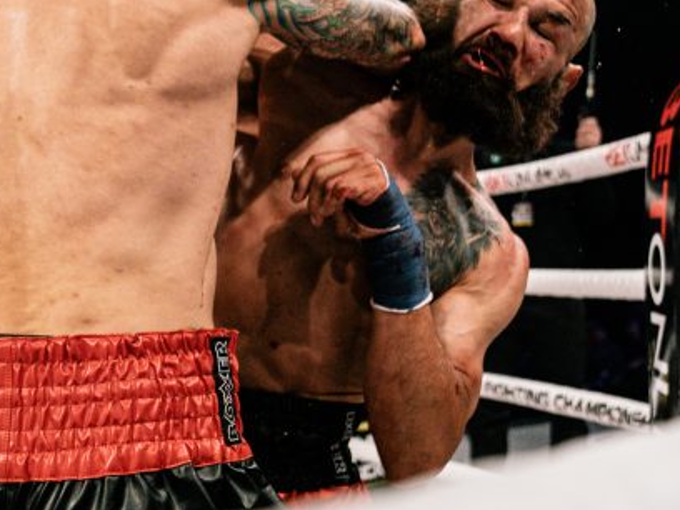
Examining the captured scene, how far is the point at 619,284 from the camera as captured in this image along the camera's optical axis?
2.20 meters

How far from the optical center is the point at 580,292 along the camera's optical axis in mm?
2513

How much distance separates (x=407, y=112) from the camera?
173cm

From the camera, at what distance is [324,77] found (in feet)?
5.46

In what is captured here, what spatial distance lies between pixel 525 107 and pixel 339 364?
1.79 feet

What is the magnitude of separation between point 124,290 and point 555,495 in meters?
0.86

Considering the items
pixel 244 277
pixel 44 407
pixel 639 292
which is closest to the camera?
pixel 44 407

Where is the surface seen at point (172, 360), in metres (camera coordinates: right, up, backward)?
(-0.18, -0.11, -1.10)

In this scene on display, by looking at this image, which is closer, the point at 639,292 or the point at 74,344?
the point at 74,344

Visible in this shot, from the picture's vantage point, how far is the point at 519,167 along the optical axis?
9.27 feet

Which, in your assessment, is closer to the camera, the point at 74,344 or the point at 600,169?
the point at 74,344

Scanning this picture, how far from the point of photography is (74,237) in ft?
3.46

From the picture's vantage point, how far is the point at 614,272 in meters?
2.24

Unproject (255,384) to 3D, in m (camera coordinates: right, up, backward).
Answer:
(-0.13, -0.20, -1.60)

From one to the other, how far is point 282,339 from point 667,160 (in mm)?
642

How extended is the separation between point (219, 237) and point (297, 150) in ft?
0.61

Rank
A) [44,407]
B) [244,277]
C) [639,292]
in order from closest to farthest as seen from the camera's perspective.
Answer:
[44,407]
[244,277]
[639,292]

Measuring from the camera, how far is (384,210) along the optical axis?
139 centimetres

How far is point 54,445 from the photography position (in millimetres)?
1033

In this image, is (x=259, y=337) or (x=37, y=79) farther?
(x=259, y=337)

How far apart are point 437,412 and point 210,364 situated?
18.6 inches

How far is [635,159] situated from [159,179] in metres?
1.31

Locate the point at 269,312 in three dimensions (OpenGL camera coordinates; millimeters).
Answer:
(-110, -87, -1588)
